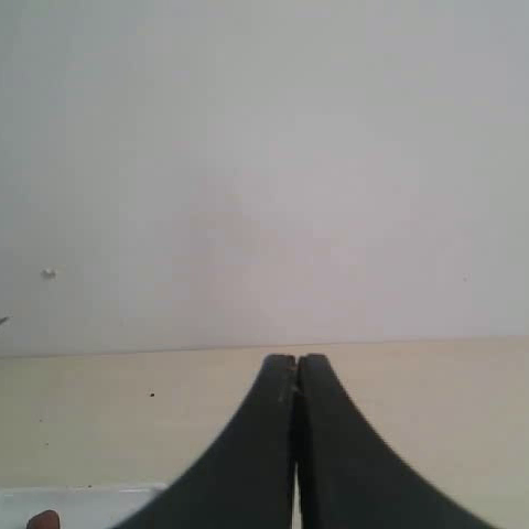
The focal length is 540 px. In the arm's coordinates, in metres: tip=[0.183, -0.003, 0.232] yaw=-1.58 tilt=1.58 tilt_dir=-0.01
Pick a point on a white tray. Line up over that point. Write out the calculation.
White tray: pixel (86, 507)
Spot straight below the gripper: below the image
Offset right in the image ≈ -0.207 m
Offset up in the image ≈ 0.260 m
Image right, in the arm's axes = (cos(yaw), sin(yaw)) = (cos(-1.58), sin(-1.58)) = (-0.009, -1.000)
Image up, in the arm's axes = (-sin(yaw), cos(yaw)) = (1.000, -0.009)
Move = offset right × image right + offset up × image up = -0.207 × (-0.009, -1.000) + 0.260 × (1.000, -0.009) = (0.262, 0.205) m
Target = tip + move = (0.183, -0.003) + (0.262, 0.205) = (0.445, 0.202) m
Length of the move = √(0.262² + 0.205²) = 0.333 m
Lined up to begin with (within 0.02 m)? 0.333 ≥ 0.02, so no
